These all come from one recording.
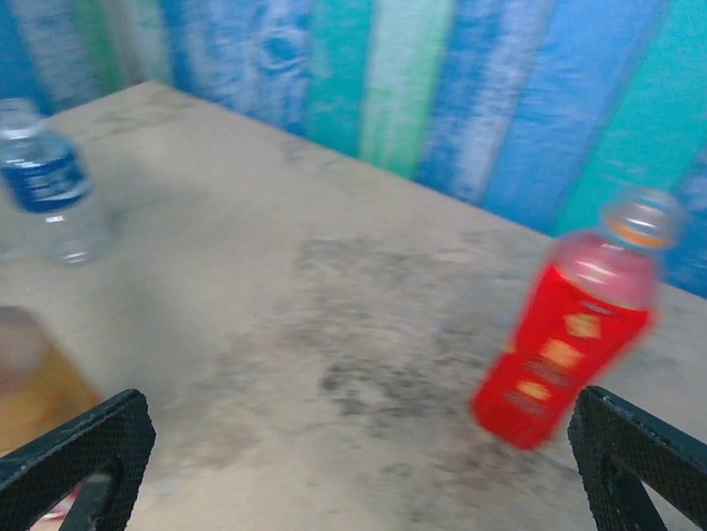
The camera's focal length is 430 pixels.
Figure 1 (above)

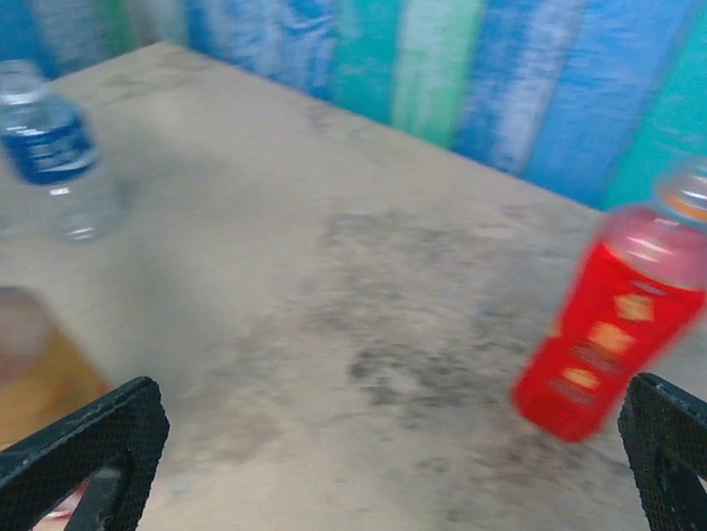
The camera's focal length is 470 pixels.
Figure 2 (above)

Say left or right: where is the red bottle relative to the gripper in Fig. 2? right
